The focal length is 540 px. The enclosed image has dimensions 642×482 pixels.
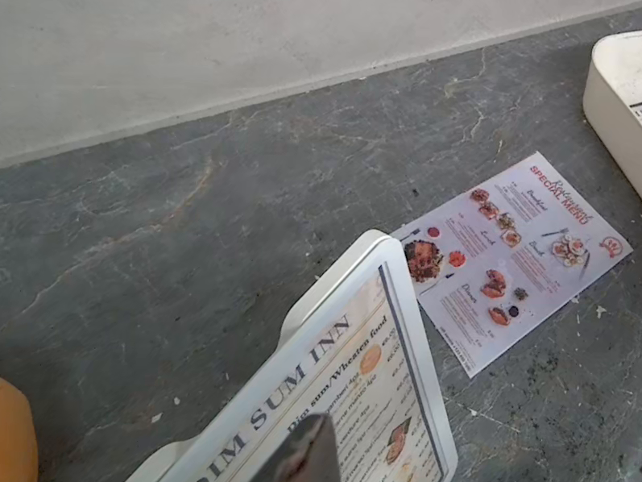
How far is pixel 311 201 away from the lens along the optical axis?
0.534 meters

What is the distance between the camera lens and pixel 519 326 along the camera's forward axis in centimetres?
43.9

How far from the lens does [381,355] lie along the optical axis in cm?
27.7

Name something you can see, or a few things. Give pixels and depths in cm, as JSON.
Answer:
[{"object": "table", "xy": [219, 224], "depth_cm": 53.2}]

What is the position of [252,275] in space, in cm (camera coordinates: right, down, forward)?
(-4.9, 2.3, 49.9)

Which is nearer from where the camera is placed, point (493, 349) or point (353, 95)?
point (493, 349)

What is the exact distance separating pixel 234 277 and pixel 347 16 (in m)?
0.288

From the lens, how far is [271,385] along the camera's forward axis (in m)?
0.232

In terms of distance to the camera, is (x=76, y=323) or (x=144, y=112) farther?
(x=144, y=112)

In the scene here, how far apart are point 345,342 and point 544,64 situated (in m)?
0.508

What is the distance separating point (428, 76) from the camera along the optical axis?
2.023 feet

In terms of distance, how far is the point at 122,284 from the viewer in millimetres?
509

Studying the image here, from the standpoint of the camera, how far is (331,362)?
0.253m

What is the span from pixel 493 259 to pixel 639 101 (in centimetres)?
29.3

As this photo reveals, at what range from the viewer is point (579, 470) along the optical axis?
1.245 feet

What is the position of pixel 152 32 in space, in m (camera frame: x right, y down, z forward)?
(-0.150, -0.186, 0.556)

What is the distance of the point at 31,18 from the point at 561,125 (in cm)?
50.1

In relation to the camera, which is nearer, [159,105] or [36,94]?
[36,94]
